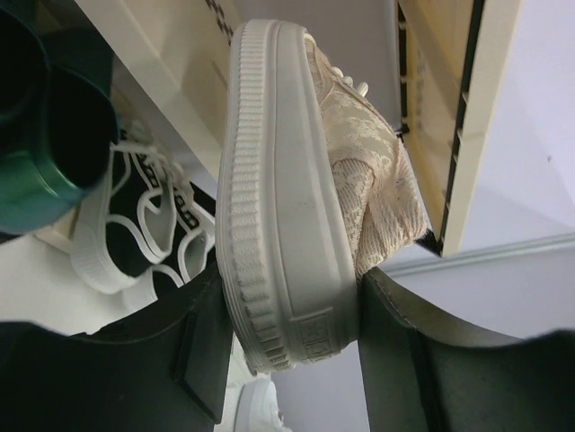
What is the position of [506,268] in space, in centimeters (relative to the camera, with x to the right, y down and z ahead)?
(60.2, 14.6, 97.8)

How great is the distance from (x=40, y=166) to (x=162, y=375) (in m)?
0.235

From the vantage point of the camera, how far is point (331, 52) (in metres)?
0.480

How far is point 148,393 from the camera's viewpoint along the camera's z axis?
0.198 feet

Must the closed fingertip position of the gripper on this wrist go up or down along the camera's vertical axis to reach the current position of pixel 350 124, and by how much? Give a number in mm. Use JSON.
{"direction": "up", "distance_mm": 59}

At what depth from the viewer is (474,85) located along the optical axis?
0.231 m

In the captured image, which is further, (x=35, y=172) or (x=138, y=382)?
(x=35, y=172)

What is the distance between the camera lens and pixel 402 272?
104.6 cm

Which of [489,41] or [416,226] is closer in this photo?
[416,226]

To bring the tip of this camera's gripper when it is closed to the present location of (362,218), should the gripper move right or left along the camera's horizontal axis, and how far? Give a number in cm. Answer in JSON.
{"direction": "right", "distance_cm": 2.6}

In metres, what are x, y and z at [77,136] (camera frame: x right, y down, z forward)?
(-0.179, -0.067, 0.290)

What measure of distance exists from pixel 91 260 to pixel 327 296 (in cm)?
31.7

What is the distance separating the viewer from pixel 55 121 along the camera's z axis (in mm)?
266

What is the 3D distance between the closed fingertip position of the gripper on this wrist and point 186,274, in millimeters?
299

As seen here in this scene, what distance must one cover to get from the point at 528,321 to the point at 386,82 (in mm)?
766

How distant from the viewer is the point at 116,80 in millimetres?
438

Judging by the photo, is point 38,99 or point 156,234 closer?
point 38,99

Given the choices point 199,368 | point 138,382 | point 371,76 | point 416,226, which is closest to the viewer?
point 138,382

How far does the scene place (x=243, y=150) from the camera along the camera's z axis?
128 millimetres

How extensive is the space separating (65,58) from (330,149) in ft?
1.187

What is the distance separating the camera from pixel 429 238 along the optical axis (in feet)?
1.554

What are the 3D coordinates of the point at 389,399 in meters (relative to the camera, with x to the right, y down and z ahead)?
(0.023, 0.042, 0.081)

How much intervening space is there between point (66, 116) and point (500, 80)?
1.068 ft

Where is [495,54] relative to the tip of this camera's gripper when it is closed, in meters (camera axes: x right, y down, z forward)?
(0.123, -0.118, 0.062)

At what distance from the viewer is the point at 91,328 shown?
1.308 ft

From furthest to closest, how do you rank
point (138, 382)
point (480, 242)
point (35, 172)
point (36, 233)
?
point (480, 242)
point (36, 233)
point (35, 172)
point (138, 382)

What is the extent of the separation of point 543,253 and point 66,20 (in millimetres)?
1165
